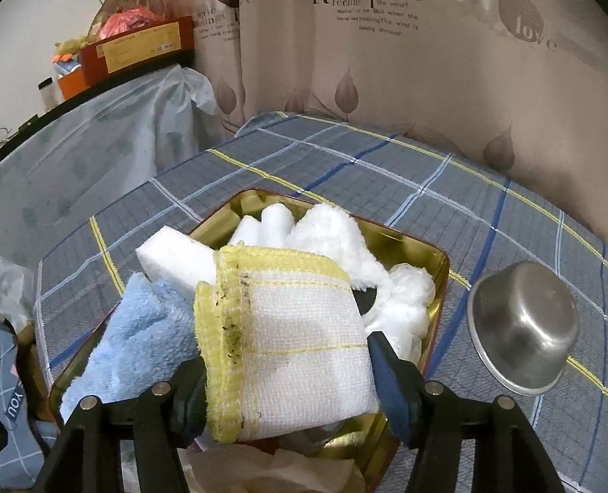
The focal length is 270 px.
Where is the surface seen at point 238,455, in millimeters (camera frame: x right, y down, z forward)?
(-24, 76, 73)

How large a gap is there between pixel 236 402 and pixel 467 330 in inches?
7.06

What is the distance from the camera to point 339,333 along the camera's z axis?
0.10 m

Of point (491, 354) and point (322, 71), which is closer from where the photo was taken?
point (491, 354)

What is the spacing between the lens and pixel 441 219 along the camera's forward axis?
0.26m

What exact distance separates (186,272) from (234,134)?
0.48 metres

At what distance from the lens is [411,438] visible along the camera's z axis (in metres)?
0.06

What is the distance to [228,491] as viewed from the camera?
0.195ft

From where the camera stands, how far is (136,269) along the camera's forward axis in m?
0.22

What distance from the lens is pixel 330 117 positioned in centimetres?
50.1

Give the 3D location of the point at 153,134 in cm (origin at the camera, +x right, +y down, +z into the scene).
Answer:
(-42.2, -32.8, 62.1)

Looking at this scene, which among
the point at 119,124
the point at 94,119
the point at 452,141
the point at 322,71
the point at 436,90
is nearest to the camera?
the point at 436,90

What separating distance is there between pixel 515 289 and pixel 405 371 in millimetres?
143

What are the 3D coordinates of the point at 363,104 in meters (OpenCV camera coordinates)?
(0.108, -0.260, 0.429)

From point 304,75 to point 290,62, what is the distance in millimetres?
41

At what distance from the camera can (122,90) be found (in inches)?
20.10

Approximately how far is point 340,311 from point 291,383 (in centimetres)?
3.5

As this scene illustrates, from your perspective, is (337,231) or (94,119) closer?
(337,231)

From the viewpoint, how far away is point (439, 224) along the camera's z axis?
0.844 feet

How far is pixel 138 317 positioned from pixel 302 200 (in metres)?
0.15

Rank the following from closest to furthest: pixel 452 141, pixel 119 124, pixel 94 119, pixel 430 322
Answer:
pixel 430 322 < pixel 452 141 < pixel 94 119 < pixel 119 124

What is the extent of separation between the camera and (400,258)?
7.12 inches

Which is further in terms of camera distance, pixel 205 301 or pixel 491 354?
pixel 491 354
